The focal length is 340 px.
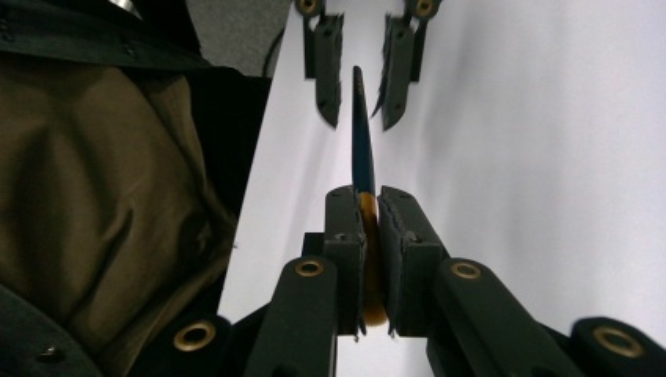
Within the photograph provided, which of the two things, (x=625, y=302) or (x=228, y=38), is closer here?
(x=625, y=302)

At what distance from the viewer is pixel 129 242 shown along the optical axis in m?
0.273

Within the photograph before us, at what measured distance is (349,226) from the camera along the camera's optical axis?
3.18 inches

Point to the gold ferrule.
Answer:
[369,259]

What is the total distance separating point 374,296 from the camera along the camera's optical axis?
87 mm

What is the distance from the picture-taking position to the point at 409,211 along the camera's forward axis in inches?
3.41

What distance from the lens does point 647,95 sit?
217mm

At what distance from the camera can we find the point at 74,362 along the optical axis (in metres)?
0.258

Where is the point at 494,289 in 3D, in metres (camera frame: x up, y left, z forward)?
(-0.019, -0.030, 0.063)

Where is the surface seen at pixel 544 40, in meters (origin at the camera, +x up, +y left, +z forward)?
(0.103, -0.147, 0.235)

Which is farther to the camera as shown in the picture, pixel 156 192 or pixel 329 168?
pixel 156 192

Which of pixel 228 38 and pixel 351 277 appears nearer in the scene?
pixel 351 277

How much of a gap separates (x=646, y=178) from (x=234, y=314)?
0.257 meters

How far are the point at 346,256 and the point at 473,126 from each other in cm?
18.0

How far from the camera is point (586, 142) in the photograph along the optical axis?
0.211 metres

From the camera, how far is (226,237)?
0.327m

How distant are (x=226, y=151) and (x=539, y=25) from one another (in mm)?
277

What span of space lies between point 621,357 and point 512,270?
156 millimetres
